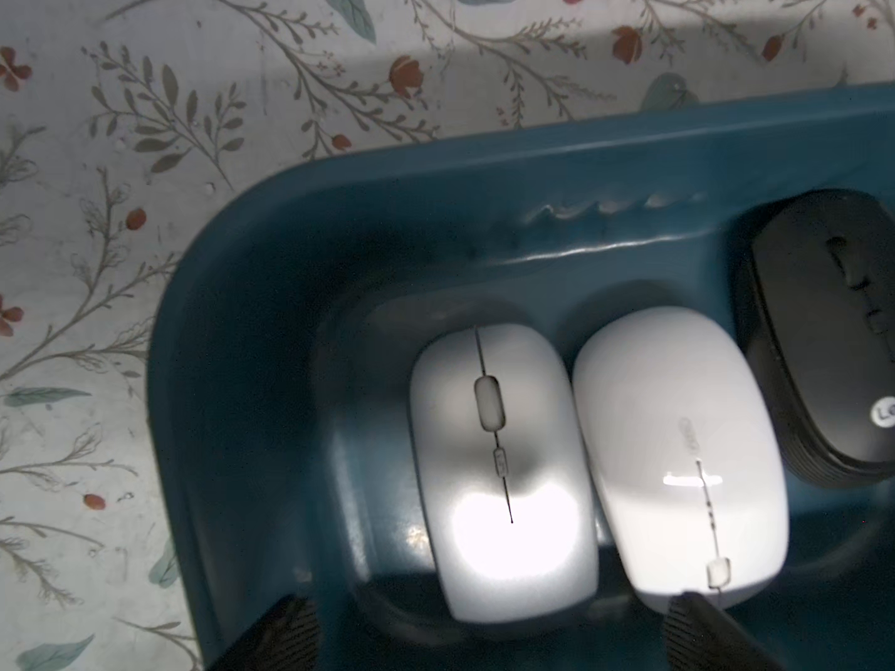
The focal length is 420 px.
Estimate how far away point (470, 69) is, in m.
0.14
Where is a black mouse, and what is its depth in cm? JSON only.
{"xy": [839, 317], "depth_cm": 13.4}
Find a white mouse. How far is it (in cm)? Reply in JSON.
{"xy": [672, 408], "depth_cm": 13.0}
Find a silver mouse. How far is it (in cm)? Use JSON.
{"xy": [501, 455], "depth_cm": 13.4}
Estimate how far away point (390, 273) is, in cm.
14.7
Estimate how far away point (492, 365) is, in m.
0.14
